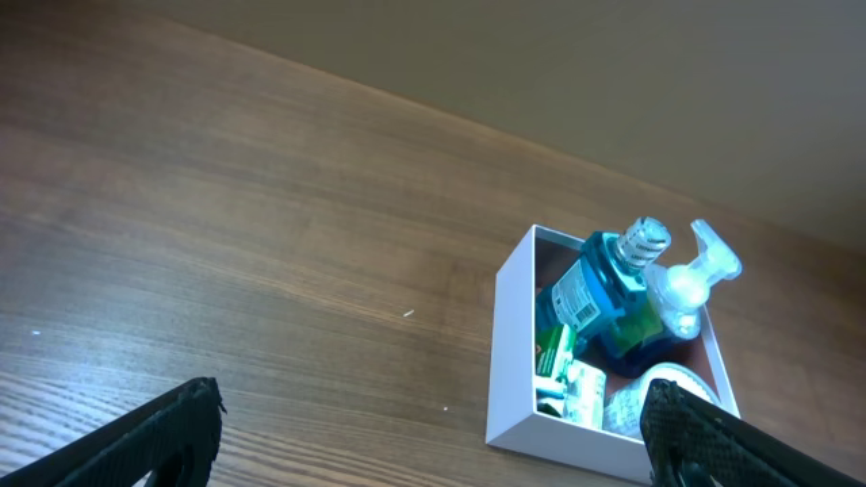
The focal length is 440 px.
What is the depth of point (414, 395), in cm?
39.0
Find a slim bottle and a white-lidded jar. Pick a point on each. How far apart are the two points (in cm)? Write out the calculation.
Slim bottle: pixel (597, 292), depth ≈ 38.7 cm
White-lidded jar: pixel (624, 405), depth ≈ 38.2 cm
Gap in the image plane ≈ 10.0 cm
Depth gap = 38.7 - 38.2 = 0.5 cm
Straight-line distance = √(gap in the image plane² + depth gap²) = √(10.0² + 0.5²) = 10.0 cm
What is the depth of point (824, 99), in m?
0.581
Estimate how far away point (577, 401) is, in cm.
40.2
